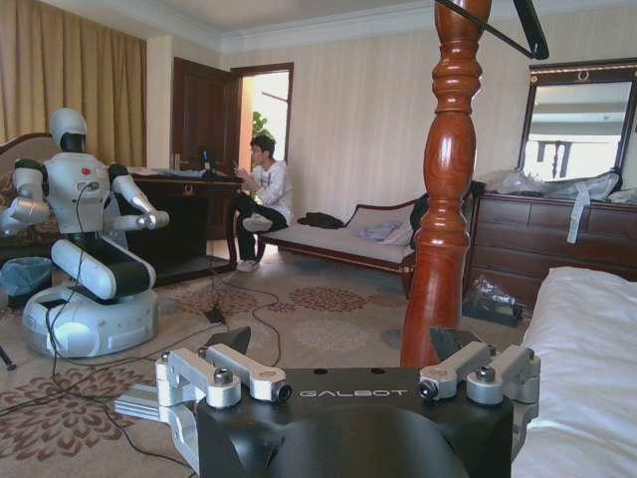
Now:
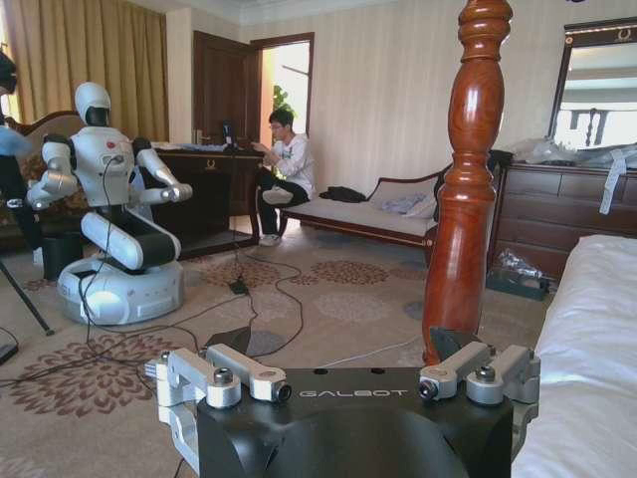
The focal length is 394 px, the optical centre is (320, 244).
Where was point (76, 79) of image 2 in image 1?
[51, 101]
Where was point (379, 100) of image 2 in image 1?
[357, 129]
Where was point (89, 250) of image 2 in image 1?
[58, 277]
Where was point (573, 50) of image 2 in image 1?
[538, 88]
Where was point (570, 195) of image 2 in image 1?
[539, 224]
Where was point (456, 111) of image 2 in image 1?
[431, 159]
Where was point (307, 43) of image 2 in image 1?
[286, 72]
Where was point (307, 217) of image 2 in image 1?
[285, 243]
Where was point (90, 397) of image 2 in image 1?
[53, 438]
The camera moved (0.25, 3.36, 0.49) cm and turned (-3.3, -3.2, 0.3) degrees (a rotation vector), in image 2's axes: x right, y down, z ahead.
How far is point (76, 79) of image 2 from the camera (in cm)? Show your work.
Match in image 1: (51, 101)
Lens distortion: small
Corrected for the turn = (51, 101) rotated by (3.3, 3.2, -0.3) degrees = (76, 82)
Parallax in y = 82 - 79 = 3 px, too small to triangulate
Depth ~ 400.2 cm
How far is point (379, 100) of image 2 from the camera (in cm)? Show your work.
Match in image 1: (357, 129)
Lens distortion: small
Corrected for the turn = (357, 129) rotated by (3.3, 3.2, -0.3) degrees = (380, 103)
Parallax in y = 103 - 100 = 3 px, too small to triangulate
Depth ~ 390.1 cm
